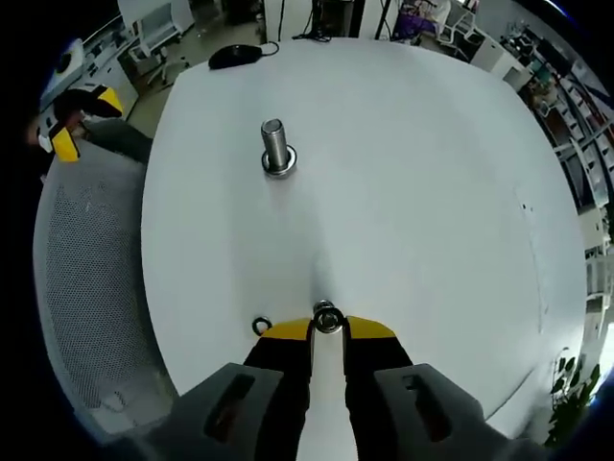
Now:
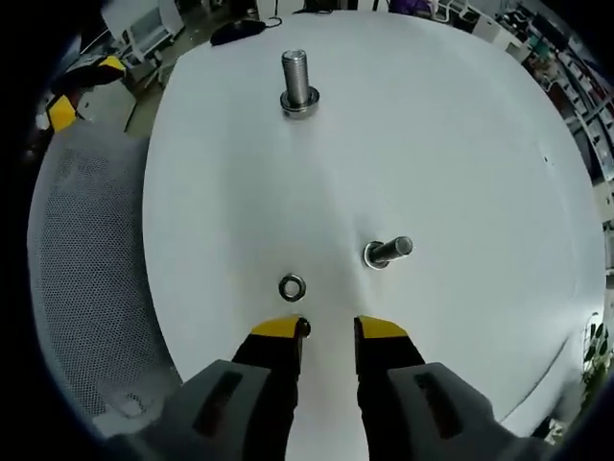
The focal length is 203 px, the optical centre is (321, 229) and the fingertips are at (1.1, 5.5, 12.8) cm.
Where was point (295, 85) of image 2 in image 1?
[275, 153]
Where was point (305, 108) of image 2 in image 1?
[283, 171]
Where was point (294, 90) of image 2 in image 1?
[273, 156]
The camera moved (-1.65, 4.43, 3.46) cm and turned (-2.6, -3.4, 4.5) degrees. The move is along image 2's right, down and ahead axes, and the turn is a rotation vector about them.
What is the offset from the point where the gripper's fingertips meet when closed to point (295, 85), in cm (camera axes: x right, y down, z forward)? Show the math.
In image 1: (275, 153)
Lens distortion: too large to triangulate
Depth ≈ 13.7 cm
Right of the camera ≈ -2.2 cm
Down from the camera ≈ -11.9 cm
Offset = (right, down, depth) − fingertips = (-2.2, -11.9, 13.7) − (1.1, 5.5, 12.8) = (-3.3, -17.4, 0.9) cm
Would the fingertips close on that exact spot? no
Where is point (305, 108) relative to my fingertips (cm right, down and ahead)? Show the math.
In image 1: (283, 171)
Lens distortion: too large to triangulate
Depth ≈ 15.8 cm
Right of the camera ≈ -1.5 cm
Down from the camera ≈ -10.9 cm
Offset = (right, down, depth) − fingertips = (-1.5, -10.9, 15.8) − (1.1, 5.5, 12.8) = (-2.6, -16.4, 3.0) cm
Would the fingertips close on that exact spot? no
